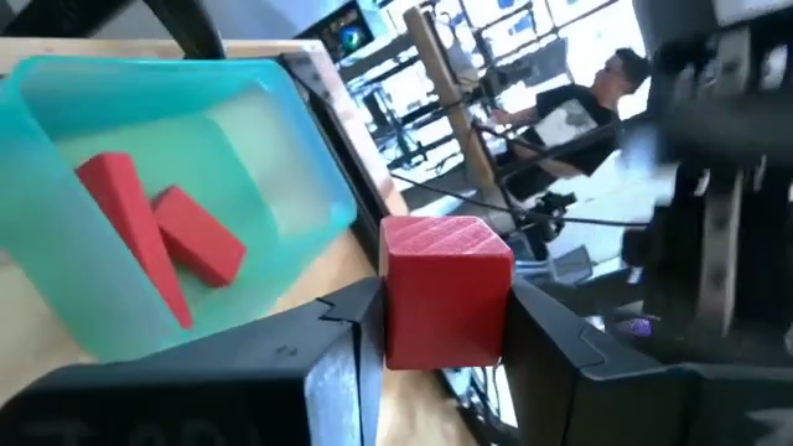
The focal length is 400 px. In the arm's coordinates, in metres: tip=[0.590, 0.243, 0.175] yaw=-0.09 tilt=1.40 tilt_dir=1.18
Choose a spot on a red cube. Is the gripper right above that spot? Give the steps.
Red cube: pixel (447, 291)
Where the gripper would land: (79, 429)
Offset right in the image ≈ -0.012 m (measured parallel to the ground, though from here the point appears right of the landing spot)
Offset up in the image ≈ -0.010 m (measured parallel to the ground, though from here the point appears above the landing spot)
Image right, in the arm's axes = (cos(yaw), sin(yaw)) = (cos(-0.09), sin(-0.09)) = (0.996, -0.090)
Image up, in the arm's axes = (-sin(yaw), cos(yaw)) = (0.090, 0.996)
Move = offset right * image right + offset up * image up = -0.012 * (0.996, -0.090) + (-0.010) * (0.090, 0.996) = (-0.013, -0.009) m
Target = tip + move = (0.590, 0.243) + (-0.013, -0.009) = (0.577, 0.234) m
Distance to move = sqrt((-0.013)^2 + (-0.009)^2) = 0.016 m
Lined up (within 0.02 m)? 0.016 < 0.02, so yes
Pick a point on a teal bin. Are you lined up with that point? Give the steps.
Teal bin: pixel (310, 148)
Where the gripper would land: (79, 429)
Offset right in the image ≈ 0.015 m
Offset up in the image ≈ 0.201 m
Image right, in the arm's axes = (cos(yaw), sin(yaw)) = (cos(-0.09), sin(-0.09)) = (0.996, -0.090)
Image up, in the arm's axes = (-sin(yaw), cos(yaw)) = (0.090, 0.996)
Move = offset right * image right + offset up * image up = 0.015 * (0.996, -0.090) + 0.201 * (0.090, 0.996) = (0.033, 0.199) m
Target = tip + move = (0.590, 0.243) + (0.033, 0.199) = (0.623, 0.442) m
Distance to move = sqrt(0.033^2 + 0.199^2) = 0.202 m
Lined up (within 0.02 m)? 0.202 >= 0.02, so no
